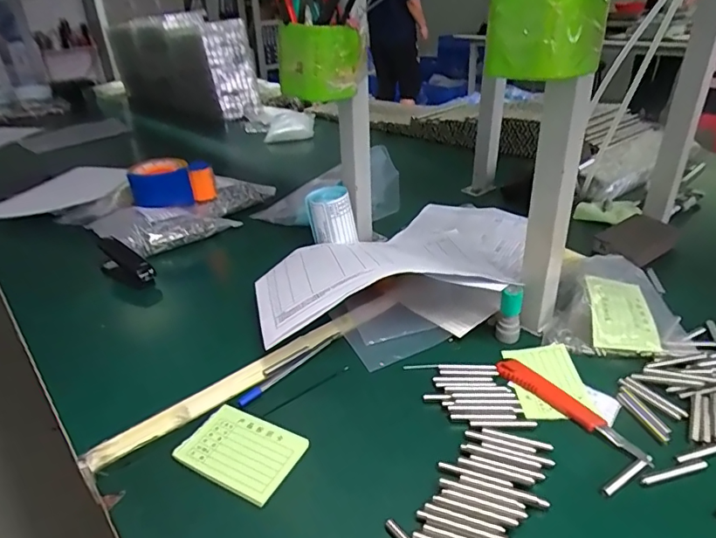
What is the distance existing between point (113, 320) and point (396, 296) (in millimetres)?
967

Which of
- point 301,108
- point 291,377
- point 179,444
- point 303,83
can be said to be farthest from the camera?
point 301,108

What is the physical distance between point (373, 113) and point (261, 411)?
132.2cm

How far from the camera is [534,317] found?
0.553 metres

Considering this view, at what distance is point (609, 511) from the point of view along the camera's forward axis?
1.209ft

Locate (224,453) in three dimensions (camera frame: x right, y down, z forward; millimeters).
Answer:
(-116, 161, 433)

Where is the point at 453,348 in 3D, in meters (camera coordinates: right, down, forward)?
(0.106, 0.088, 0.551)

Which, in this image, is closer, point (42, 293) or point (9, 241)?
point (9, 241)

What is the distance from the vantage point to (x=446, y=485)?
38.6 centimetres

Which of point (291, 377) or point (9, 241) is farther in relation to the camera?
point (9, 241)

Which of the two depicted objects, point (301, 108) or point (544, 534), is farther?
point (301, 108)

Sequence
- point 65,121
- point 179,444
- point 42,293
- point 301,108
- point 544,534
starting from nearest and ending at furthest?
point 544,534 < point 179,444 < point 42,293 < point 301,108 < point 65,121

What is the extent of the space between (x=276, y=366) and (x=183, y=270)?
0.407 meters

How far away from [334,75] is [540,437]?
1.493ft

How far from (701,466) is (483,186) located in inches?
25.42

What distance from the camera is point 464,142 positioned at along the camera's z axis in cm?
126.4

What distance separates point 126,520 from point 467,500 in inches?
10.38

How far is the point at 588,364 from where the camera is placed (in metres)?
0.512

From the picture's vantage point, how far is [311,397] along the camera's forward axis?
1.608 ft

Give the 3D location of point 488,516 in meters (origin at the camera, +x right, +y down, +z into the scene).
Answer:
(0.096, 0.182, 0.363)

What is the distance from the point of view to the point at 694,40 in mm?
635

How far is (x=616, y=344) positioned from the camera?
52.1cm

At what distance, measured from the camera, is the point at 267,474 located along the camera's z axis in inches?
16.05
